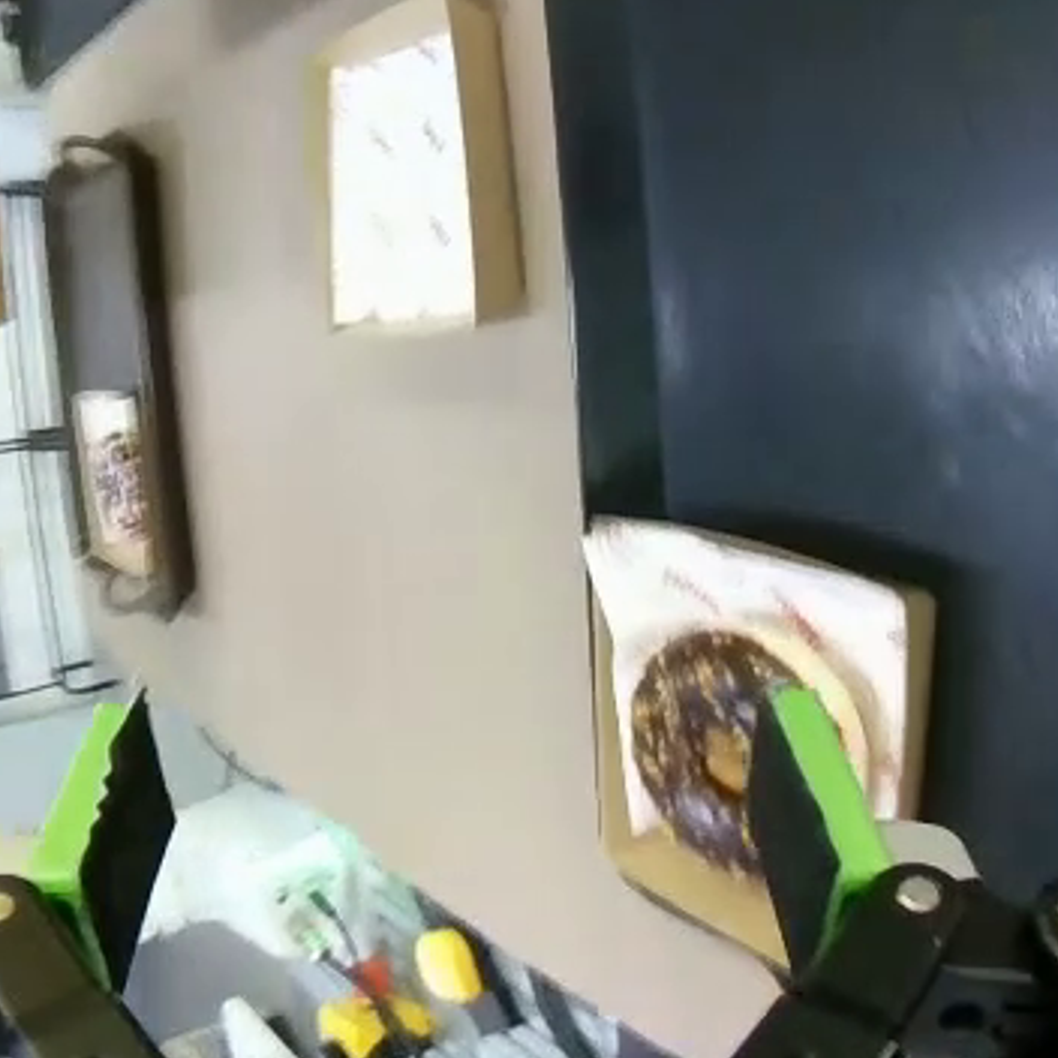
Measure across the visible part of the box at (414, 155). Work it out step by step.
Real span ≈ 15.1 cm
Edges: (401, 3), (429, 330)
Apparent span = √((429 - 401)² + (330 - 3)²) = 328 px
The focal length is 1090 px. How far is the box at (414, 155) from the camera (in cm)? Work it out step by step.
Distance from the camera = focal length · real span / apparent span = 1090 · 15.1 / 328 = 50.2 cm
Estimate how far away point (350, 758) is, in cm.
66.8
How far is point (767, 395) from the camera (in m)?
0.356
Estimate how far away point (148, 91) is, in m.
0.800
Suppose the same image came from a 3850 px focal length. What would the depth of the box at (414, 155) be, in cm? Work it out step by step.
Distance from the camera = focal length · real span / apparent span = 3850 · 15.1 / 328 = 177.2 cm
